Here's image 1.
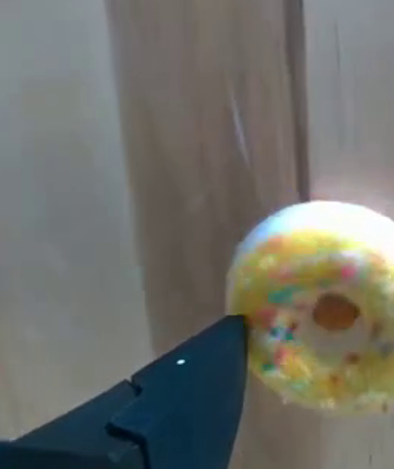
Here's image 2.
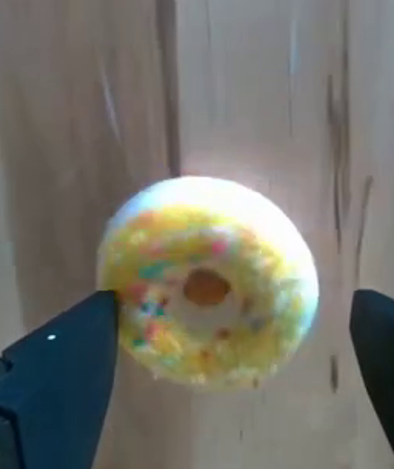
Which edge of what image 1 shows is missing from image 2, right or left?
Left
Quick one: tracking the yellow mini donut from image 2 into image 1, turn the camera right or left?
Right
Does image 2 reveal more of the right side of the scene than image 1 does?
Yes
